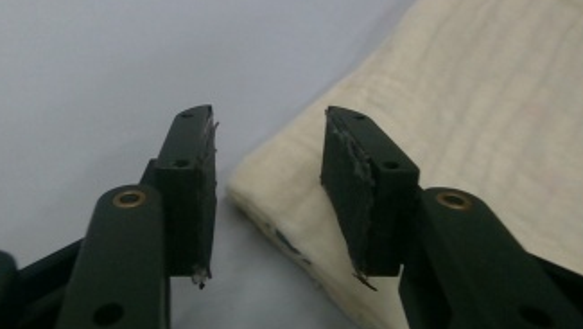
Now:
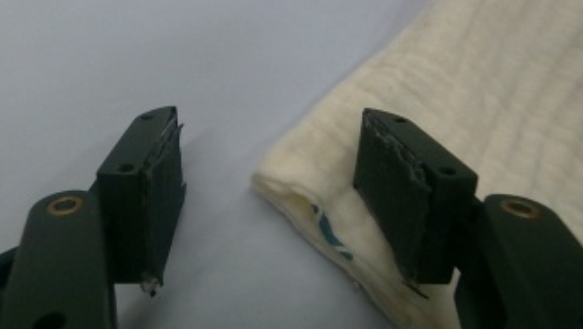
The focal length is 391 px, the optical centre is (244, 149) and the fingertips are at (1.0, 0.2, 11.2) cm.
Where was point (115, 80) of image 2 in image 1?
[120, 93]
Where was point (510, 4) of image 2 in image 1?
[463, 32]
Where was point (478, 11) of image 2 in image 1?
[434, 38]
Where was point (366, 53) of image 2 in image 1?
[337, 75]
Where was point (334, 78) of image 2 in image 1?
[308, 98]
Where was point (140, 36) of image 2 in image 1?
[142, 52]
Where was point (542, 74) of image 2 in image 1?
[492, 94]
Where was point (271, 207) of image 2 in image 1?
[243, 214]
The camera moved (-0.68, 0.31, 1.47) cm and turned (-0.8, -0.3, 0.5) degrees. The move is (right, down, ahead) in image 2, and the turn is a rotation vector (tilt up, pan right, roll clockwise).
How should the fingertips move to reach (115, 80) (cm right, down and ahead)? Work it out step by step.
In image 1: (120, 93)
Lens distortion: small
With the camera's turn undone = (120, 93) rotated by (0.8, 0.3, -0.5) degrees = (121, 89)
Parallax in y = 89 - 80 = 9 px, too small to triangulate
Depth ≈ 13.3 cm
Right of the camera = (x - centre x) * depth / focal length = (115 - 244) * 13.3 / 391 = -4.4 cm
Down from the camera = (y - centre y) * depth / focal length = (80 - 149) * 13.3 / 391 = -2.3 cm
From the fingertips = (right, down, depth) - fingertips = (-4.4, -2.3, 13.3) - (1.0, 0.2, 11.2) = (-5.4, -2.5, 2.1) cm
Between the fingers? no
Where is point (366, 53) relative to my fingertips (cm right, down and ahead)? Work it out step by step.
In image 1: (337, 75)
Lens distortion: small
With the camera's turn undone = (337, 75) rotated by (0.8, 0.3, -0.5) degrees = (339, 68)
Parallax in x = 339 - 366 = -27 px
Pixels from centre = 339 - 244 = 95 px
Depth = (focal length * move right - pixels from centre * move ahead) / parallax = (391 * (-0.68) - 95 * 1.47) / (-27) = (-265.88 - 139.65) / (-27) = -405.53 / (-27) = 15.0 cm
Right of the camera = (x - centre x) * depth / focal length = (366 - 244) * 15.0 / 391 = 4.7 cm
Down from the camera = (y - centre y) * depth / focal length = (53 - 149) * 15.0 / 391 = -3.7 cm
From the fingertips = (right, down, depth) - fingertips = (4.7, -3.7, 15.0) - (1.0, 0.2, 11.2) = (3.7, -3.9, 3.8) cm
Between the fingers? no
